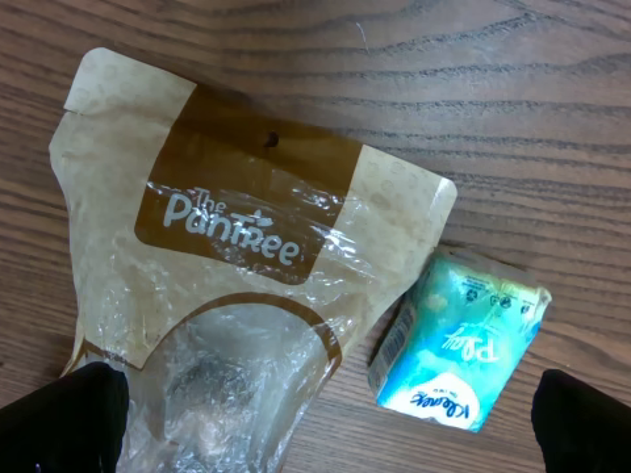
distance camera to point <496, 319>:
0.172 metres
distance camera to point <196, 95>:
0.165 metres
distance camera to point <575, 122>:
0.172 metres
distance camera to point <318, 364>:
0.189 metres
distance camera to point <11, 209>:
0.191 metres
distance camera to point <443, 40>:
0.164 metres
